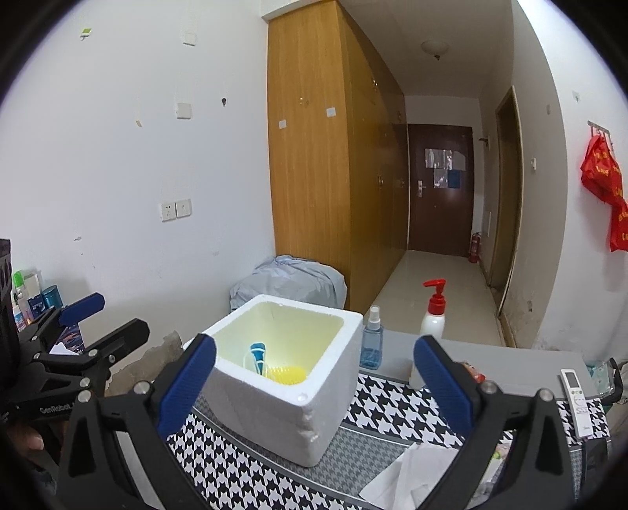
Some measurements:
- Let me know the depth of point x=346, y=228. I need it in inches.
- Approx. 57 inches.
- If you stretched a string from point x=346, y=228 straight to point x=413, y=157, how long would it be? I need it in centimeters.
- Approx. 264 centimeters.
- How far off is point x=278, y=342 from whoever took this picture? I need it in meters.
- Approx. 0.39 meters.
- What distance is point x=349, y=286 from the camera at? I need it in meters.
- Approx. 1.58 meters.
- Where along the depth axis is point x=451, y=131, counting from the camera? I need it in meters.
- Approx. 2.77 meters.
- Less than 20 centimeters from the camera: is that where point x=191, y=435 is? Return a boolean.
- False
